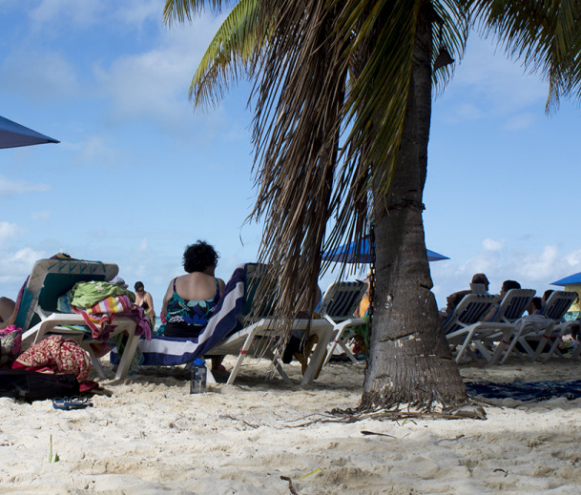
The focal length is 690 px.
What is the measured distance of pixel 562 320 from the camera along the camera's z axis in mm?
9352

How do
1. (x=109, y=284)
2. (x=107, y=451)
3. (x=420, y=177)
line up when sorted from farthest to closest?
(x=109, y=284) → (x=420, y=177) → (x=107, y=451)

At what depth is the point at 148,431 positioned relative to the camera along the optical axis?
351 centimetres

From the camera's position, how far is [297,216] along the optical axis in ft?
12.7

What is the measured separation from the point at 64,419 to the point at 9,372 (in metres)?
0.93

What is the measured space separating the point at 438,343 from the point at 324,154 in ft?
4.61

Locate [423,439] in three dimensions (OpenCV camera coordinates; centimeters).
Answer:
(64, 93, 326)

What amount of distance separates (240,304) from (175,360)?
28.6 inches

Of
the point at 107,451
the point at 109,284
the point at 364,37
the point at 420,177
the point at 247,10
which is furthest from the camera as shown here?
the point at 247,10

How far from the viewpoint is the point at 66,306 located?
572 centimetres

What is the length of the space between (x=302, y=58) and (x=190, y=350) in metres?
2.49

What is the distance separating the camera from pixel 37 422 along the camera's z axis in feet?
12.1

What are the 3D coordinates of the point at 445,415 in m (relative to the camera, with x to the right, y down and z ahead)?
(0.89, 0.97, 3.89)

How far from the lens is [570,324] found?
29.9 feet

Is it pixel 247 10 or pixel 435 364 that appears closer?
pixel 435 364

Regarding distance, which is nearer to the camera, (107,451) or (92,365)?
(107,451)

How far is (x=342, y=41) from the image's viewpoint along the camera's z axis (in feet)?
12.4

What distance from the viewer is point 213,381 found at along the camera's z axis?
5871mm

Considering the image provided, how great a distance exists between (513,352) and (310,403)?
17.9 ft

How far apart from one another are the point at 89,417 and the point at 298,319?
1835 millimetres

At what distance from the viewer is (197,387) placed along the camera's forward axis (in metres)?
5.02

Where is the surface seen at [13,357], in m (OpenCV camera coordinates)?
(-1.97, 0.79, 4.99)

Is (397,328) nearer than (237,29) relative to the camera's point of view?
Yes
